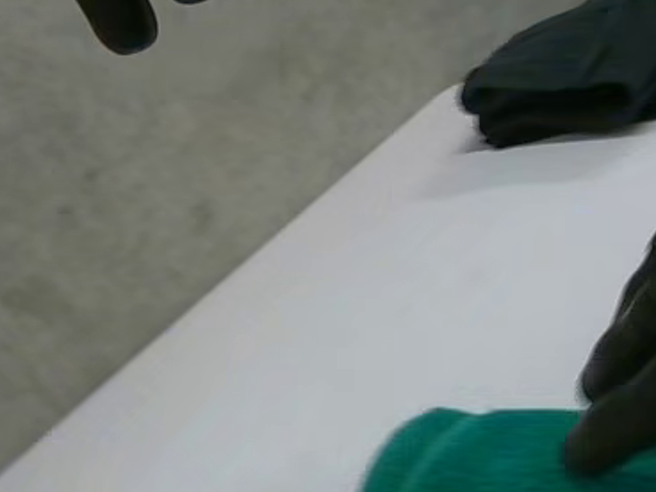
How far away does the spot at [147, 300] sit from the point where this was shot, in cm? roughly 72.0 cm
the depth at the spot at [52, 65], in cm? roughly 66.1 cm
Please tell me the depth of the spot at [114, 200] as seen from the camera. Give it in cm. roughly 69.9 cm
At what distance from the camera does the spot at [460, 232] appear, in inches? roughly 22.5 in
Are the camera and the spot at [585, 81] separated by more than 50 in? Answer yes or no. no
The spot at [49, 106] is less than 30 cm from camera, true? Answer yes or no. no
